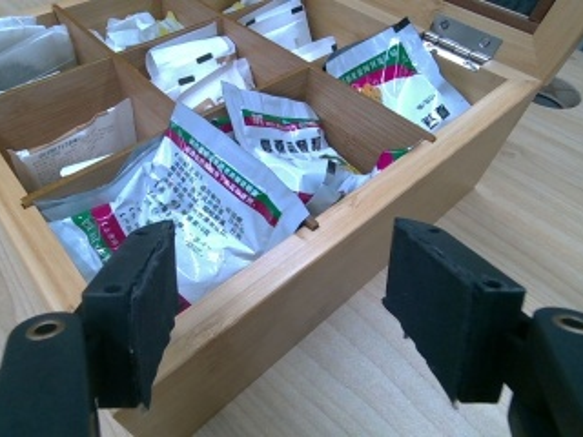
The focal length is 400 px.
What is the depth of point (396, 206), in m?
0.150
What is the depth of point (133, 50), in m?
0.202
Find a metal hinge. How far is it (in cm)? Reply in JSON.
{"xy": [461, 42], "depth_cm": 20.9}
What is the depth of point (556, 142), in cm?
27.4
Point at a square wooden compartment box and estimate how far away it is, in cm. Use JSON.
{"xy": [250, 321], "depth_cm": 12.0}
